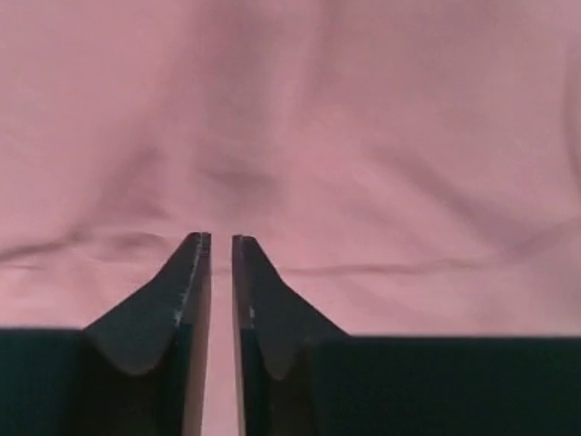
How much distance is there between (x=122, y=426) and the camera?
5.0 centimetres

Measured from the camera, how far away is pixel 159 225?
0.239m

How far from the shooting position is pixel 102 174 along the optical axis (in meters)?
0.233

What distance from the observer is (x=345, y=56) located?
20.3cm

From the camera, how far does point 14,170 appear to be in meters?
0.236

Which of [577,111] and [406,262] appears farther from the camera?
[406,262]

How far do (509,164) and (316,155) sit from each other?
6.8 cm

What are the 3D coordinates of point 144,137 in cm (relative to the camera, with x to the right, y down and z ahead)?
(-5.7, -3.2, 22.4)

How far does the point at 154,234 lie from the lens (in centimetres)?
24.1

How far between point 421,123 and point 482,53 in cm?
3.0

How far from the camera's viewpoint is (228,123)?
8.59 inches

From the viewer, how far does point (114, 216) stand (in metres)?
0.240

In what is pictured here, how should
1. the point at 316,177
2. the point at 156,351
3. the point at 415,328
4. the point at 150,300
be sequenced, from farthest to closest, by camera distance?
1. the point at 415,328
2. the point at 316,177
3. the point at 150,300
4. the point at 156,351

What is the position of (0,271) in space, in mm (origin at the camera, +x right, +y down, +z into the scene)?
(-132, 25, 256)

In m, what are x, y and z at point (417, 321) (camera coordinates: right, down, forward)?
(0.050, 0.041, 0.243)

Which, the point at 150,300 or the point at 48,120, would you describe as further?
the point at 48,120

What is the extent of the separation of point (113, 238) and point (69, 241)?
21mm

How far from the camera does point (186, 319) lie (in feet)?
0.302

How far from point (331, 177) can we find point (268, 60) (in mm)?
49

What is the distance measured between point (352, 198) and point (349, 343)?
0.190 m

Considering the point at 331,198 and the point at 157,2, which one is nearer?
the point at 157,2

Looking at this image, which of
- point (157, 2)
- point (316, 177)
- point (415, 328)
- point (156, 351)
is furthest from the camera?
point (415, 328)

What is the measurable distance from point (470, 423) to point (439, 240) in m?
0.199
